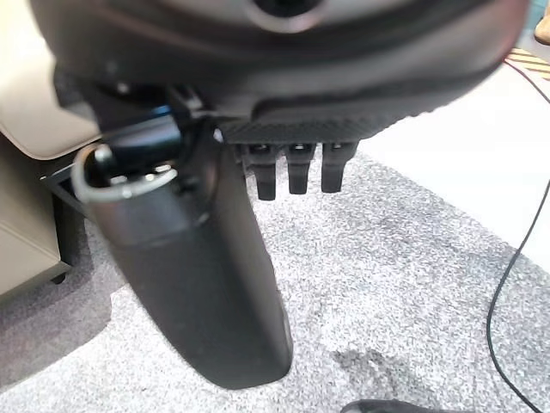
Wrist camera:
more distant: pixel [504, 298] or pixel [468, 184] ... Pixel [468, 184]
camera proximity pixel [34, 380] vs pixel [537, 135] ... Pixel [34, 380]
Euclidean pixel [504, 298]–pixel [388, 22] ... 48.9 centimetres
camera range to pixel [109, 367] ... 39.2 centimetres
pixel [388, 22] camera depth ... 4.5 centimetres
